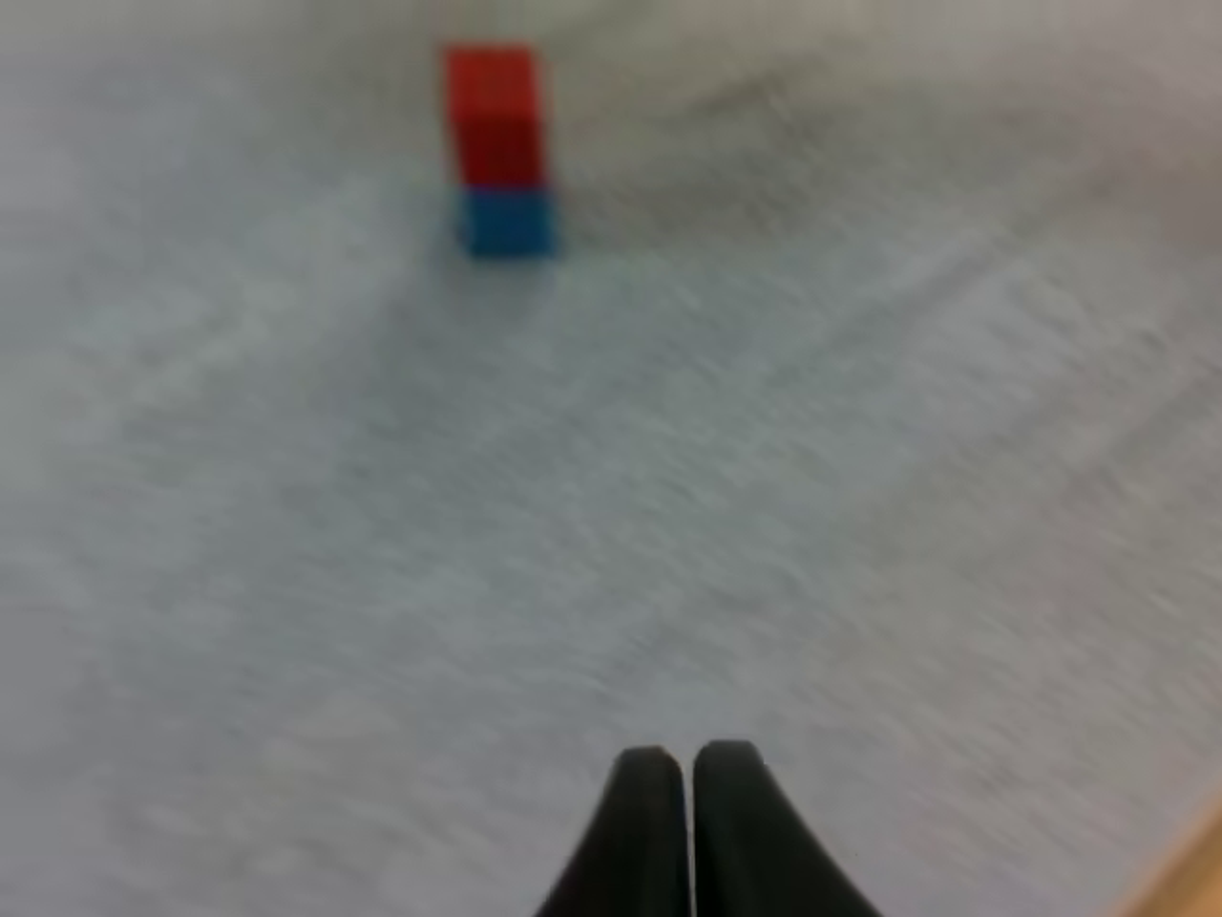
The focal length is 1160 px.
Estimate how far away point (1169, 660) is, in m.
0.433
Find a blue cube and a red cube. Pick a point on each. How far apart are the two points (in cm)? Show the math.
Blue cube: at (506, 220), depth ≈ 51.5 cm
Red cube: at (493, 106), depth ≈ 47.0 cm
Offset in the image plane ≈ 3.6 cm
Depth offset = 51.5 - 47.0 = 4.5 cm
Total distance = sqrt(offset in the image plane^2 + depth offset^2) = sqrt(3.6^2 + 4.5^2) = 5.8 cm
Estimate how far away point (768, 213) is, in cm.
55.2
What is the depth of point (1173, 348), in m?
0.514
